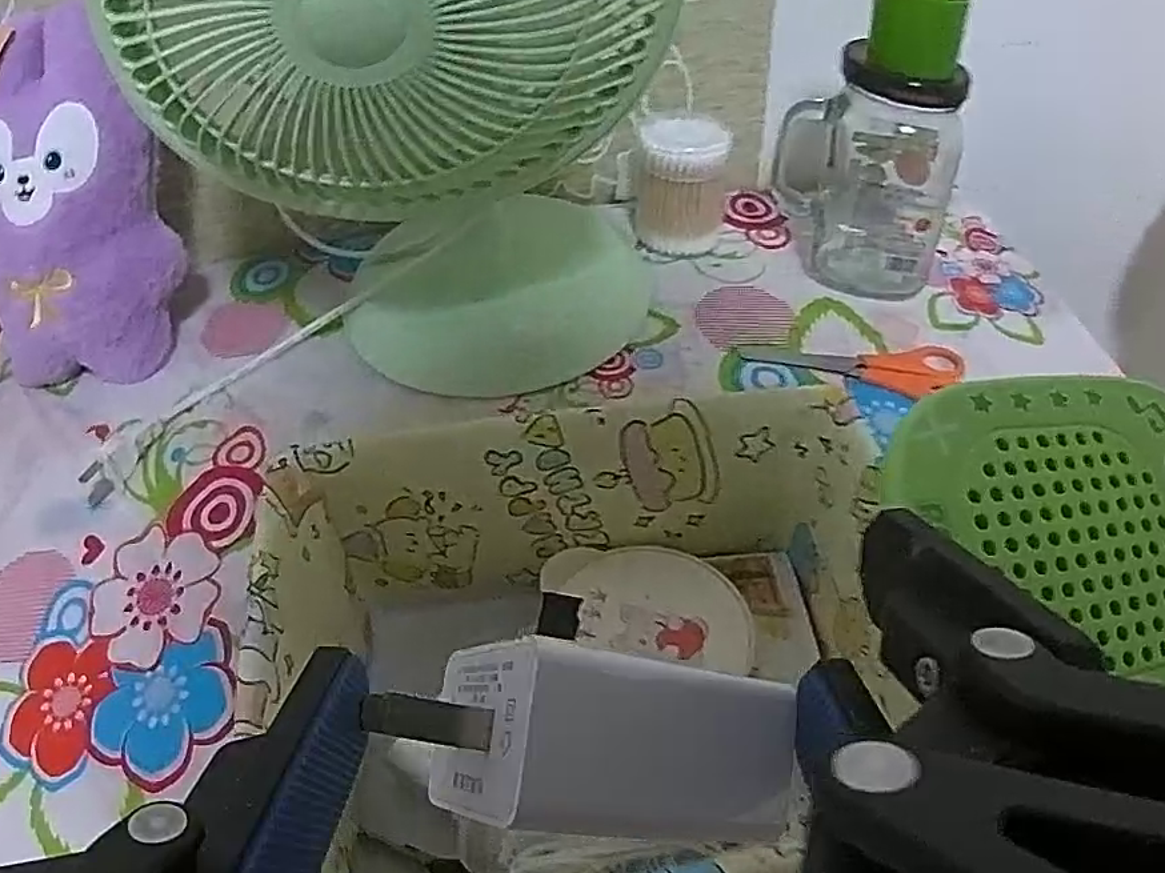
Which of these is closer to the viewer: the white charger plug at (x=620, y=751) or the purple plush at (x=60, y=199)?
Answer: the white charger plug
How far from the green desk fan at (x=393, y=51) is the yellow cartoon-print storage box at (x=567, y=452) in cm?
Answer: 14.6 centimeters
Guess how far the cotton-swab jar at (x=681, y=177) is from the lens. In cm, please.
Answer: 45.6 centimeters
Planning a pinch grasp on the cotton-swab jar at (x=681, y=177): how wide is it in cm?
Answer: 6.1 centimeters
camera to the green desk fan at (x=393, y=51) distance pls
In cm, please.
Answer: 24.0 centimeters
